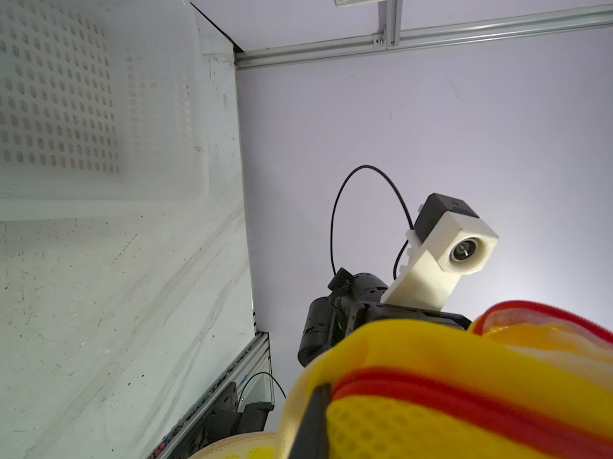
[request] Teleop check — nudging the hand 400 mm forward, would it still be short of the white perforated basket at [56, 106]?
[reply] no
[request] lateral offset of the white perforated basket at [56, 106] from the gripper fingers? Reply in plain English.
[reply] The left-right offset of the white perforated basket at [56, 106] with respect to the end effector is 12.4 in left.
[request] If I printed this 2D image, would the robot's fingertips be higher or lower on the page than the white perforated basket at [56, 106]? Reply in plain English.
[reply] In the 2D image, the robot's fingertips appear lower than the white perforated basket at [56, 106].
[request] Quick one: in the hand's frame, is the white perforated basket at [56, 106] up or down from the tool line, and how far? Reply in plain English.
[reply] The TCP, moving up or down in the gripper frame to center on the white perforated basket at [56, 106], needs to go 3.0 in up.
